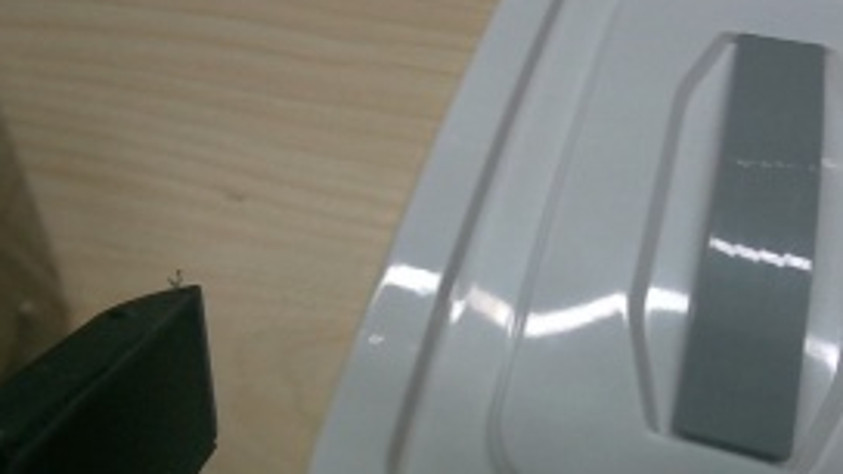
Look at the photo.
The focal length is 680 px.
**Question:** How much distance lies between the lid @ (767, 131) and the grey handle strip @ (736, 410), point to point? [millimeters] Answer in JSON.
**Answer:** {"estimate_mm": 81}

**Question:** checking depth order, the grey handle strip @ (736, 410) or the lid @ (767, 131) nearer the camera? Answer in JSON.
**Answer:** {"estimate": "grey handle strip"}

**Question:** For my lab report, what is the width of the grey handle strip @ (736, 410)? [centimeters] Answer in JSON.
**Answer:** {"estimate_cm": 2.5}

